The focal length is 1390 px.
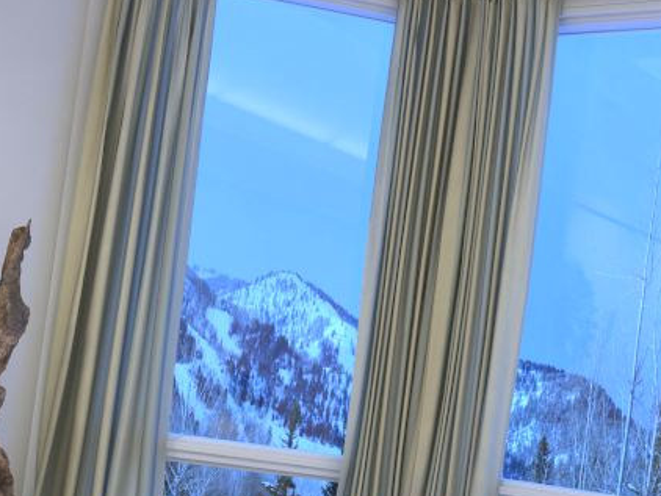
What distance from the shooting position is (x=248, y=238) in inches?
182

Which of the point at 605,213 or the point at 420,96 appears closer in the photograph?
the point at 605,213

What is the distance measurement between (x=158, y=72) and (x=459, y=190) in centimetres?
101

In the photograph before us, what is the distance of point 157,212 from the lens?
4.44 meters

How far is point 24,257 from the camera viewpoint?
439cm

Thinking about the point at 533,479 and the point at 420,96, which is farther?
the point at 420,96

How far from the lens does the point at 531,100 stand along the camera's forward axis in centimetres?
442

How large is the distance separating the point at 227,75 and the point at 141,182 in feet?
1.63

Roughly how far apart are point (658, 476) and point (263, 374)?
1.34 metres

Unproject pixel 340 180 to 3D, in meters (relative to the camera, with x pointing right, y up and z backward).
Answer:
(0.04, 0.22, -4.68)

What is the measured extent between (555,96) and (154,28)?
1283 millimetres

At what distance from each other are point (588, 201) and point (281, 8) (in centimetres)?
120

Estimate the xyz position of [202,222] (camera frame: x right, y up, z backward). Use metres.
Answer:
(-0.41, 0.08, -4.61)

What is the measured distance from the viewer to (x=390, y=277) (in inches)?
180

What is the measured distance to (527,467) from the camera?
4335mm

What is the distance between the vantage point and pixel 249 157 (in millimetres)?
4652

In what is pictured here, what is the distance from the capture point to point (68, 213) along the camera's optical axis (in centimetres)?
449

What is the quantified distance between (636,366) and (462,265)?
2.23ft

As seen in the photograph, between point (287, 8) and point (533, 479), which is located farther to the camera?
point (287, 8)

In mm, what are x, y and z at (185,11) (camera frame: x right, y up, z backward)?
(-445, 727, -4546)

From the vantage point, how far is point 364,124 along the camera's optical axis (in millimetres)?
4708
